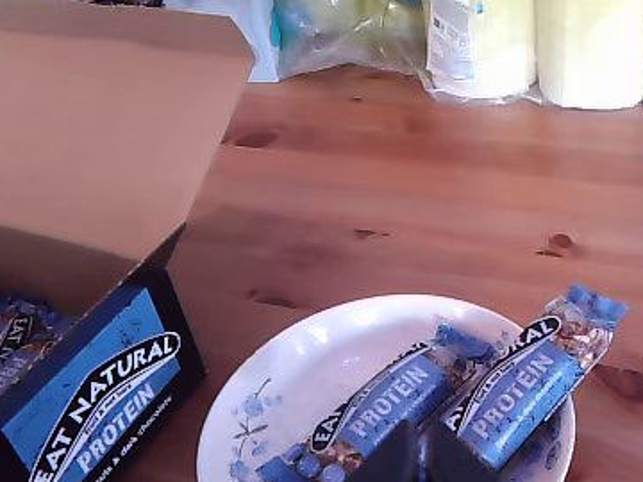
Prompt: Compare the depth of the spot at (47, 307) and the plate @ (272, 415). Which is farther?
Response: The spot at (47, 307).

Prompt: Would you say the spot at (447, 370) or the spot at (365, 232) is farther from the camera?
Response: The spot at (365, 232).

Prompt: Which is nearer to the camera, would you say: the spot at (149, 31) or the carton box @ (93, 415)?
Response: The carton box @ (93, 415).

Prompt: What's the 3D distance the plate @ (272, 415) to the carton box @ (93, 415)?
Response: 9 cm.

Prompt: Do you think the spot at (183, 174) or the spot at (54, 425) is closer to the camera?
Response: The spot at (54, 425).

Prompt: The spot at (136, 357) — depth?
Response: 45 cm.

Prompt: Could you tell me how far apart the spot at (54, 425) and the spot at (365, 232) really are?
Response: 27 cm.

